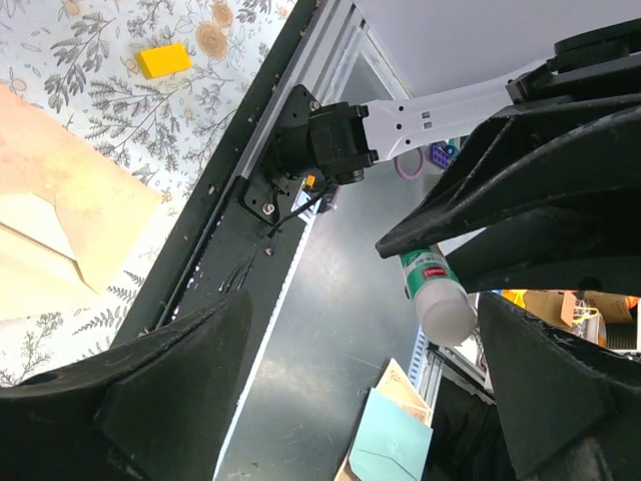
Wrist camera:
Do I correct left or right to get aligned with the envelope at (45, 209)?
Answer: left
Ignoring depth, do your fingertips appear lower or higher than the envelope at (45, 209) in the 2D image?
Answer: lower
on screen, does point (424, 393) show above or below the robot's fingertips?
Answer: below
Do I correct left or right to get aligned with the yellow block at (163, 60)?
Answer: left
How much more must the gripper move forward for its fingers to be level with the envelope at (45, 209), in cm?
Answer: 17.0 cm
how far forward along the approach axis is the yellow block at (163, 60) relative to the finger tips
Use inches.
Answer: 13.4 in
